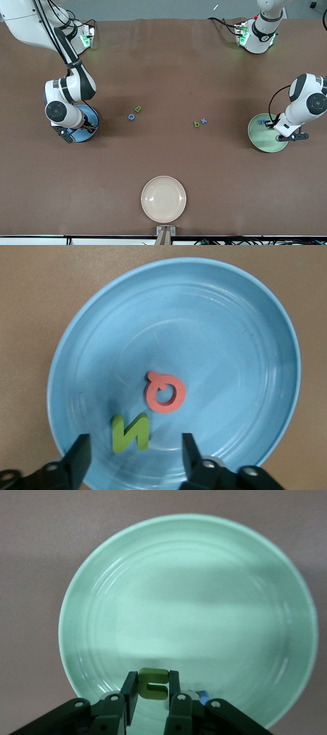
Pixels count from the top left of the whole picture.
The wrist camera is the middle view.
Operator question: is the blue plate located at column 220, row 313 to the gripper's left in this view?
nope
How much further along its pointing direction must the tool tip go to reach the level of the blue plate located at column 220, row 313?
0.019 m
